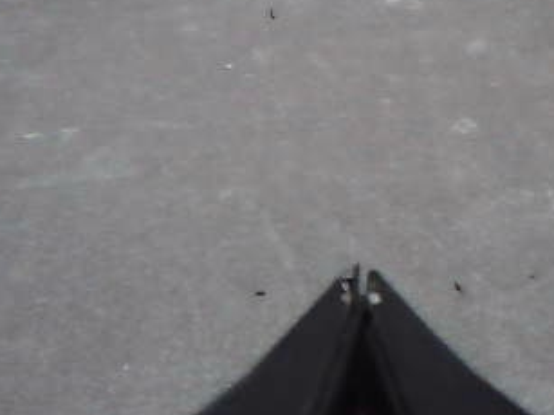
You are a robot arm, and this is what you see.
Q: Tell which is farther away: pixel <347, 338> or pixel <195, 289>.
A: Pixel <195, 289>, it's more distant.
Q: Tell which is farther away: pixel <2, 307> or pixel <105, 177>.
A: Pixel <105, 177>, it's more distant.
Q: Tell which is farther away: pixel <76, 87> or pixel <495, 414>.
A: Pixel <76, 87>, it's more distant.
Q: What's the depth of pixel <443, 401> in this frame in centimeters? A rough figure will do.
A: I'd estimate 9 centimeters.
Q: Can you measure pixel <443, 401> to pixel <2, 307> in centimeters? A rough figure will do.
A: approx 25 centimeters
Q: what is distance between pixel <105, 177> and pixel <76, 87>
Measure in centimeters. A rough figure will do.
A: Just about 9 centimeters.
